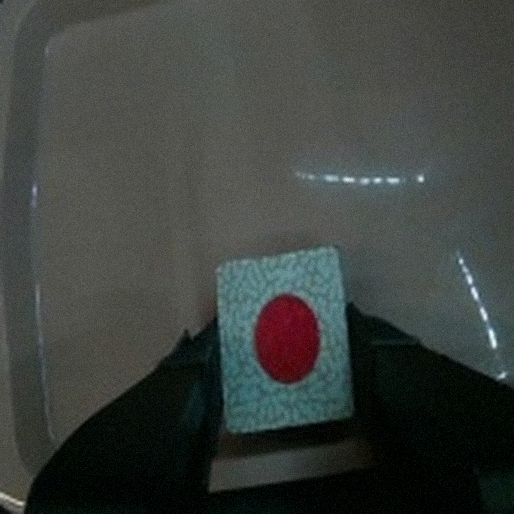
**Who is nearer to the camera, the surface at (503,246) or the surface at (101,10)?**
Of the surface at (101,10) and the surface at (503,246), the one nearer the lens is the surface at (503,246).

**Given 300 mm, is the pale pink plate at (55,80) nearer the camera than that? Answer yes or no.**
Yes

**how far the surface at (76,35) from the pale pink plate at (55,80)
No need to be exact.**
From the surface at (76,35) to the pale pink plate at (55,80) it is 17 mm.

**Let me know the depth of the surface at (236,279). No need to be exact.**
From where the picture was taken, the surface at (236,279) is about 134 mm away.

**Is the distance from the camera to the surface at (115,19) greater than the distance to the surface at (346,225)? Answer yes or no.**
Yes

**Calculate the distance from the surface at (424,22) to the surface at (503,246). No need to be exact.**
The real-world distance between the surface at (424,22) and the surface at (503,246) is approximately 71 mm.

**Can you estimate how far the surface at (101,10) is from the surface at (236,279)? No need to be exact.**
Straight-line distance, the surface at (236,279) to the surface at (101,10): 113 mm.

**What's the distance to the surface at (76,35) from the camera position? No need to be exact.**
The range from the camera to the surface at (76,35) is 194 mm.

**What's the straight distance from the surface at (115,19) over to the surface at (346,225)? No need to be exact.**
From the surface at (115,19) to the surface at (346,225) it is 112 mm.

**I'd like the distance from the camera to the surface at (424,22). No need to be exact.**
The distance from the camera to the surface at (424,22) is 181 mm.

